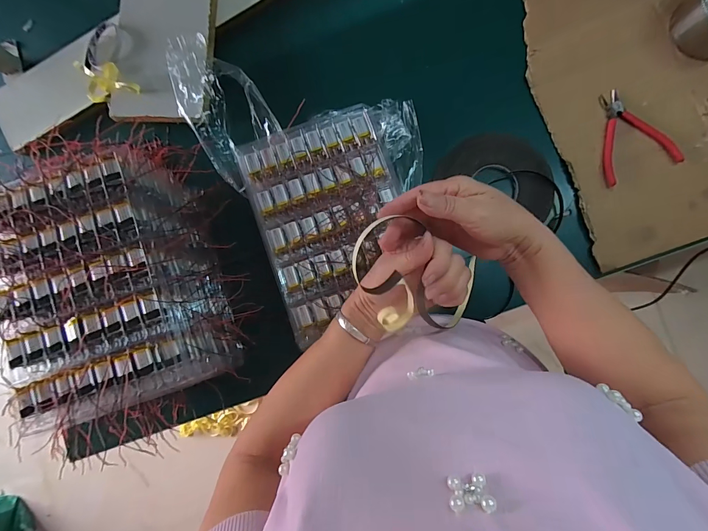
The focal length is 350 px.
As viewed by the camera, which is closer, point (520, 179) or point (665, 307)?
point (520, 179)

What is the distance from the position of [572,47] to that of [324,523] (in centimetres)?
76.1

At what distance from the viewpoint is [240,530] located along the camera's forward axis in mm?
252

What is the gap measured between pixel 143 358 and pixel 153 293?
8.0cm

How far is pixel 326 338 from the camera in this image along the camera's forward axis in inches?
14.93

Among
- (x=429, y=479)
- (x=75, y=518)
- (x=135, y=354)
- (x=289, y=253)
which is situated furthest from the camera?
(x=75, y=518)

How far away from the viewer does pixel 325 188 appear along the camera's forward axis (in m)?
0.52

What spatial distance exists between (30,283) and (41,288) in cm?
1.5

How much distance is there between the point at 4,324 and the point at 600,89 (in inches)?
37.54

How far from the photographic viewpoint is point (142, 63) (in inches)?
24.35

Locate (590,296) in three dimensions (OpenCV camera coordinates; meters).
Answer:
(0.222, 0.029, 0.327)

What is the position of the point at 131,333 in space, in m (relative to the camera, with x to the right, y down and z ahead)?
(-0.273, 0.083, 0.429)

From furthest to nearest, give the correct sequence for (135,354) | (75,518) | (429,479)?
(75,518) → (135,354) → (429,479)

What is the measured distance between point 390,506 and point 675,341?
5.392 feet

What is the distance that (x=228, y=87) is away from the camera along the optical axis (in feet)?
2.02

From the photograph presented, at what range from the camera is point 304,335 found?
1.686 feet

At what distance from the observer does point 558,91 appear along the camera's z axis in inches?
23.65

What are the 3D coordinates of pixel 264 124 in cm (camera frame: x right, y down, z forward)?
(-16.0, -25.3, 62.6)

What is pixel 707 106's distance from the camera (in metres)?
0.58

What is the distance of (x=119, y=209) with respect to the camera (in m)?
0.44

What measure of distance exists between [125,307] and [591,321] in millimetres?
512

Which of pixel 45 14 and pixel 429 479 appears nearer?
pixel 429 479

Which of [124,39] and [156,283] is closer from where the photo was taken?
[156,283]
